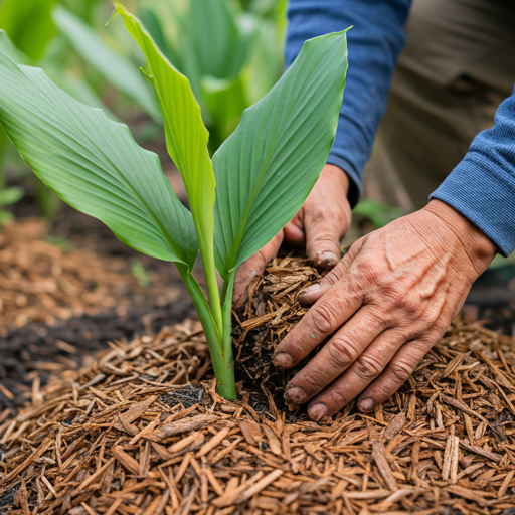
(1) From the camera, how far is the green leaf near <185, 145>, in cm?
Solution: about 53.2 cm
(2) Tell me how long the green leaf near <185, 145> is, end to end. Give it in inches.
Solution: about 9.8 in
